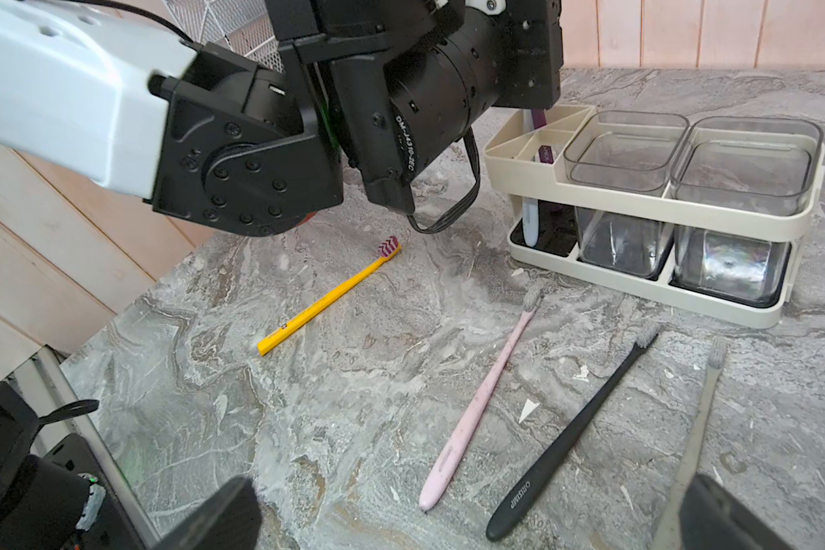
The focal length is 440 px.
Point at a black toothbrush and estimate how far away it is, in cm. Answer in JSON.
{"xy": [521, 496], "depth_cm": 28.6}
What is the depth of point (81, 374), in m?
0.529
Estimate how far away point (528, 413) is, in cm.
33.2
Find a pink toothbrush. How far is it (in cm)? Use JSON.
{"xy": [452, 456], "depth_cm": 31.9}
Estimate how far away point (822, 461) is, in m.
0.258
